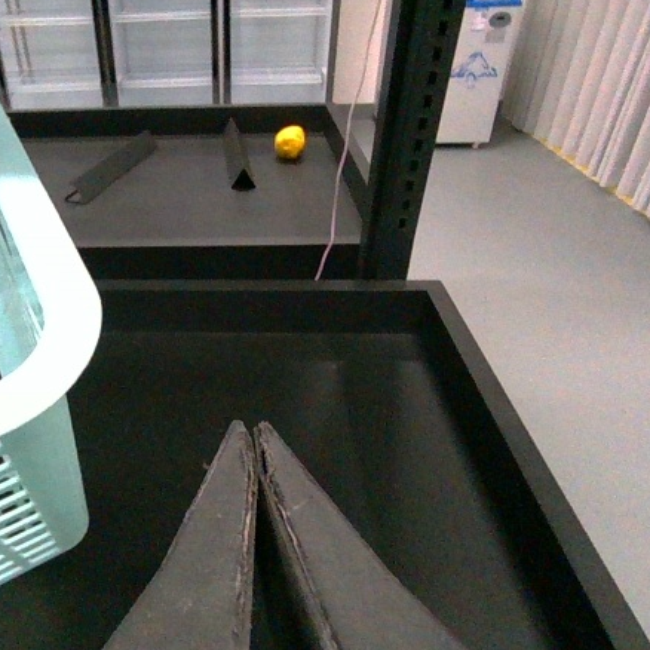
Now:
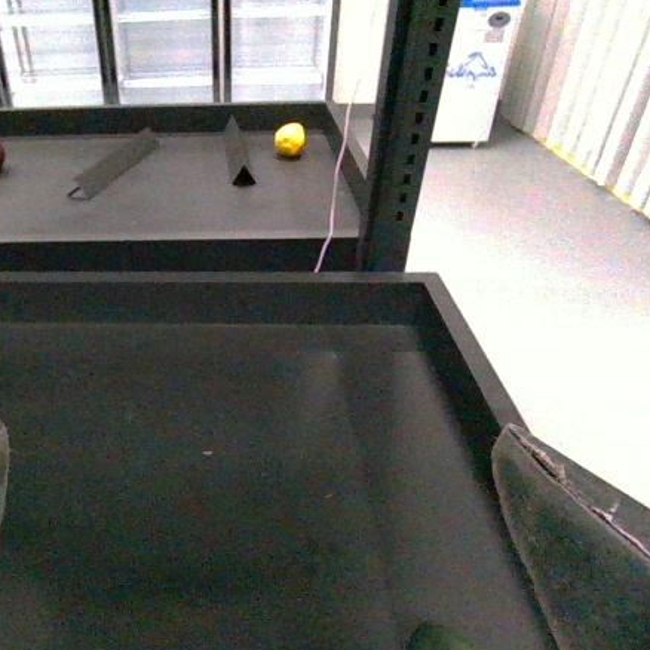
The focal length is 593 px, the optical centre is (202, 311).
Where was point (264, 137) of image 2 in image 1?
[264, 139]
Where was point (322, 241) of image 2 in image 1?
[323, 247]
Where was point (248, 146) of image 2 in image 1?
[247, 148]
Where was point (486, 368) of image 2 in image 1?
[490, 380]
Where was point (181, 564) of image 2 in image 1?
hidden
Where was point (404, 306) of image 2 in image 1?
[407, 315]
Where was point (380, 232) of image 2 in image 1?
[382, 239]
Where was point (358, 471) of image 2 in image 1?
[360, 485]
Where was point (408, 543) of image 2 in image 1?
[412, 562]
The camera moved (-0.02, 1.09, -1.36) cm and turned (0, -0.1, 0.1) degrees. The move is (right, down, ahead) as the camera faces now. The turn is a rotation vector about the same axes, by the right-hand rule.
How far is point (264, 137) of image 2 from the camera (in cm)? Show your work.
Match in image 1: (264, 139)
Lens distortion: small
Without the rotation = (264, 139) rotated by (0, 0.1, -0.1) degrees = (265, 139)
Disparity in y = 139 - 137 = 2 px, too small to triangulate
Depth ≈ 144.7 cm
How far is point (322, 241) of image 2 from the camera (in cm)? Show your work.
Match in image 1: (323, 247)
Lens distortion: small
Without the rotation = (323, 247) rotated by (0, 0.1, -0.1) degrees = (324, 247)
Disparity in y = 247 - 241 = 6 px, too small to triangulate
Depth ≈ 86.3 cm
